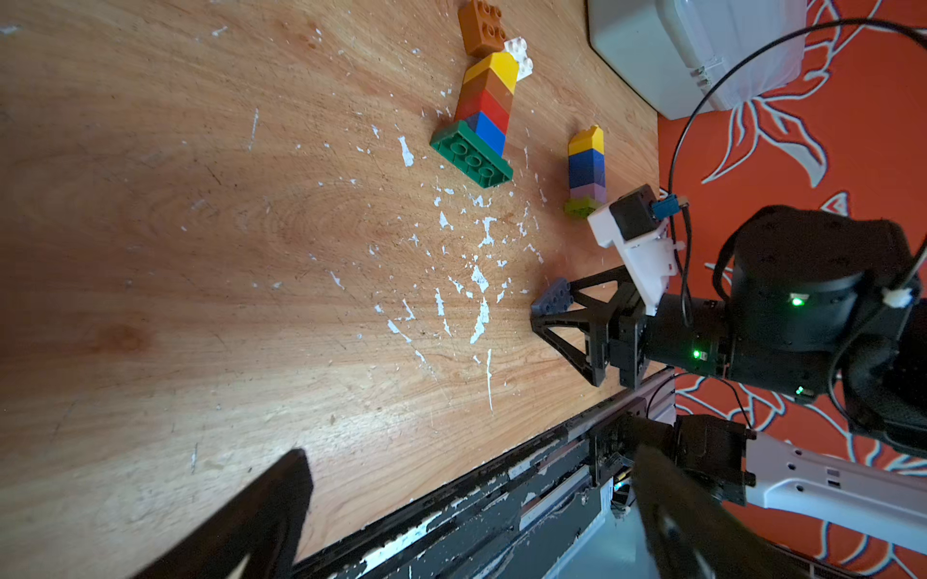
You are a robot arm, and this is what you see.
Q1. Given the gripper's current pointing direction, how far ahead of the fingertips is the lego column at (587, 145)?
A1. 0.35 m.

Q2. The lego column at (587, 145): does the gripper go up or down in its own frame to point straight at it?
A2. Up.

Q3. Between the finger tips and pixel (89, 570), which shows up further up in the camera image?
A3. The finger tips.

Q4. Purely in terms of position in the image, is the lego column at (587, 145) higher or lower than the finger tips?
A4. Higher.

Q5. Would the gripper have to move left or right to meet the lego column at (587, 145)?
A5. Right.

